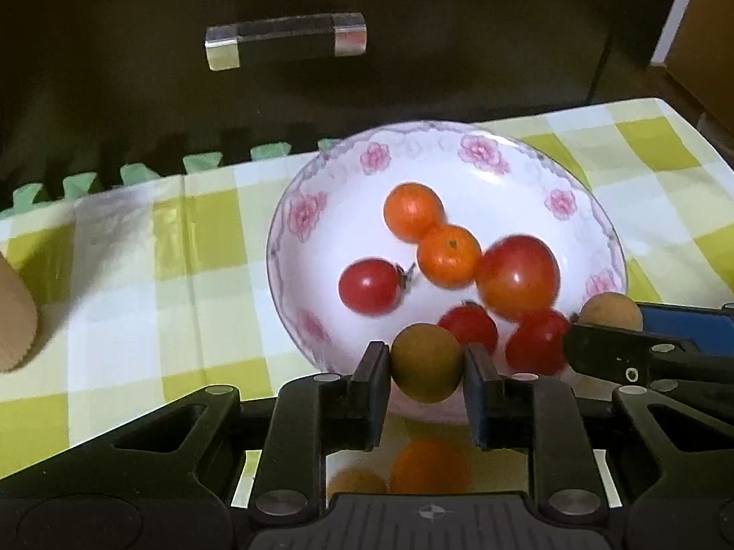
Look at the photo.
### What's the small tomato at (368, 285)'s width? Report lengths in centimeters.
around 3.1 cm

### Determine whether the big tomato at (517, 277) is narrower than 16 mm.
nope

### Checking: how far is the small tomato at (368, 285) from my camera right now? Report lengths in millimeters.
around 229 mm

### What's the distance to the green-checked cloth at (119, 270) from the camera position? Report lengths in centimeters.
around 23.9 cm

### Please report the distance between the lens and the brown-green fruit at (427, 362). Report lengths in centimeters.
around 14.2 cm

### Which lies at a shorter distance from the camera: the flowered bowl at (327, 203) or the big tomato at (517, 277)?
the big tomato

